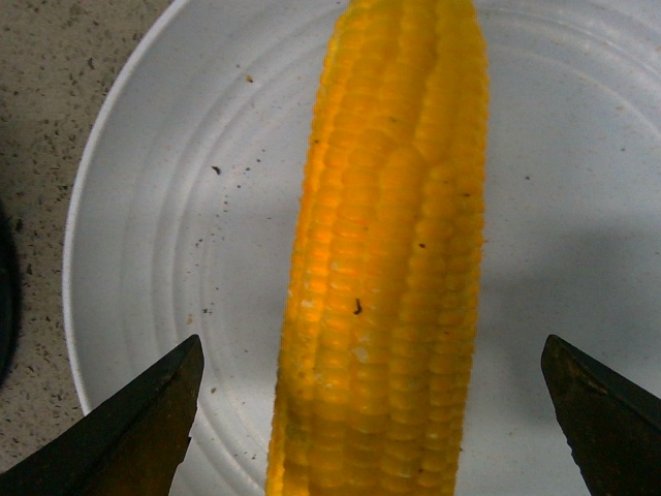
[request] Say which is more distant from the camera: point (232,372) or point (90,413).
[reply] It's point (232,372).
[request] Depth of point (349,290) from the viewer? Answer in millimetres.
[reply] Around 86 millimetres.
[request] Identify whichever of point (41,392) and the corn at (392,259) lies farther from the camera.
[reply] I'd go with point (41,392).
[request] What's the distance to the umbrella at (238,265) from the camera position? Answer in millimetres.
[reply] I can't spot any umbrella.
